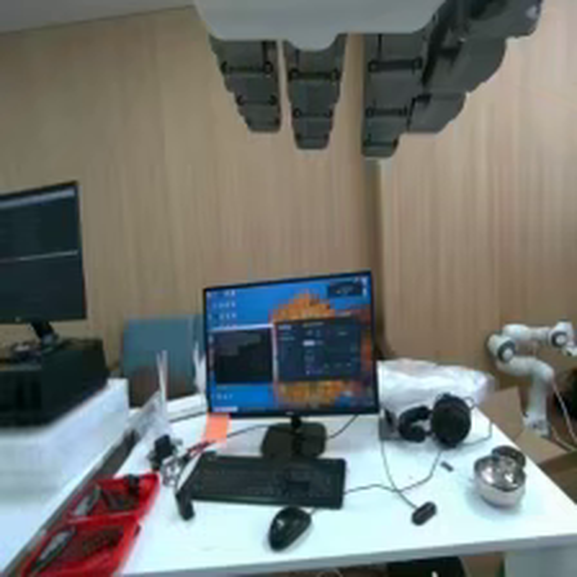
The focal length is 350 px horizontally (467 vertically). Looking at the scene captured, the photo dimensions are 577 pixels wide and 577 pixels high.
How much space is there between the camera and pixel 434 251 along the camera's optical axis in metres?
2.578

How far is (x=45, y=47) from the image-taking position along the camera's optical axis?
2771mm

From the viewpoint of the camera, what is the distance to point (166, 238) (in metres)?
2.819

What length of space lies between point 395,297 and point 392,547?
1987mm

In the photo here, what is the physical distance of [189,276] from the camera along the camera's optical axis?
9.325 ft

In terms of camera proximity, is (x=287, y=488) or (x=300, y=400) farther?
(x=300, y=400)

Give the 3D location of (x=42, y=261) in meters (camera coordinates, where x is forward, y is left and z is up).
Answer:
(1.137, 0.812, 0.063)

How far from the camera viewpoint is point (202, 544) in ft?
2.628

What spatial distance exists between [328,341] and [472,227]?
1.947 m

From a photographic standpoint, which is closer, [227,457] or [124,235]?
[227,457]

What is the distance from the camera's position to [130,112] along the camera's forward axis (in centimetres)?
276.2

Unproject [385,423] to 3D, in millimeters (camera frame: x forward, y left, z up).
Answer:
(1177, -310, -344)

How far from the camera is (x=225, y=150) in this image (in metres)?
2.759

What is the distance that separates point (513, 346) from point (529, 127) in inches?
46.65

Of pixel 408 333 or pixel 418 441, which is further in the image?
pixel 408 333

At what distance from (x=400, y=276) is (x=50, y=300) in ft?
7.089

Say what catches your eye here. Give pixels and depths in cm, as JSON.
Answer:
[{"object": "metal bowl", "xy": [501, 477], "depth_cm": 81.4}, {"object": "monitor", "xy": [292, 346], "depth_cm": 111.5}]

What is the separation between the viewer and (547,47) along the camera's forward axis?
8.187 ft
